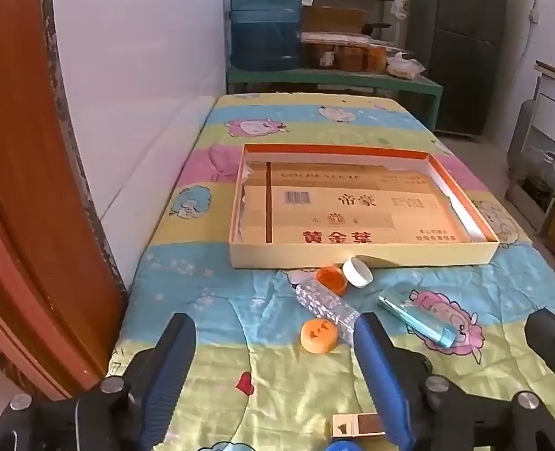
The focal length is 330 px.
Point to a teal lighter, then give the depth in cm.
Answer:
(417, 318), 26.6 cm

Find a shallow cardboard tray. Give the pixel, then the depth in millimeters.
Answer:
[363,251], 315 millimeters

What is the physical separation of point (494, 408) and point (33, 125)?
26.1 centimetres

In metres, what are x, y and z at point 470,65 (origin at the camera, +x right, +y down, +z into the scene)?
(1.332, -1.113, 1.793)

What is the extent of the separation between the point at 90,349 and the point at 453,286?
0.354m

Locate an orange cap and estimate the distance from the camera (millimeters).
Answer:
[332,278], 304 millimeters

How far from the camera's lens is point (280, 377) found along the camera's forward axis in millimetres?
235

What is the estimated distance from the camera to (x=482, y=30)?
1619mm

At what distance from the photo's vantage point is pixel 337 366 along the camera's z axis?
0.795 feet

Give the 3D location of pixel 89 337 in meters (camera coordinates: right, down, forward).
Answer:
(-0.157, 0.093, 0.233)

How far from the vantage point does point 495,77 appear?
1.829 meters

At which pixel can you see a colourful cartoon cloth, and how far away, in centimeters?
[280, 374], 23.6 centimeters

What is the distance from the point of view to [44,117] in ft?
0.566

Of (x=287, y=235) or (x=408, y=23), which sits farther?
(x=408, y=23)

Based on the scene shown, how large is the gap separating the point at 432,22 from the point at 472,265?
80.13 inches

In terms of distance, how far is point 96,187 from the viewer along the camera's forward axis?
250 mm

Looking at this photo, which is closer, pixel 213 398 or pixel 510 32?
pixel 213 398

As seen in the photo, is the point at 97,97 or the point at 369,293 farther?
the point at 369,293

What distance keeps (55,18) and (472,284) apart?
44.7 centimetres

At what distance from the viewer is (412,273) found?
318 mm

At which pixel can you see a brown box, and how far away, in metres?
(358, 426), 0.187 metres

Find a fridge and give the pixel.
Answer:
(460, 30)

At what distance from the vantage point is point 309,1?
124.0cm
